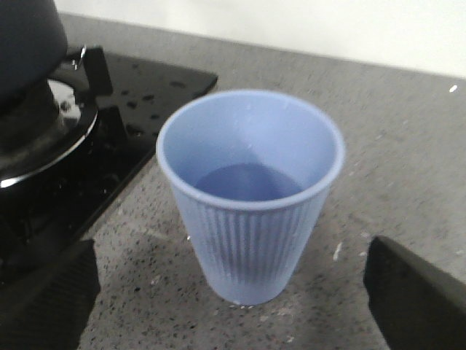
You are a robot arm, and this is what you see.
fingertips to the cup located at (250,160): 0.10 meters
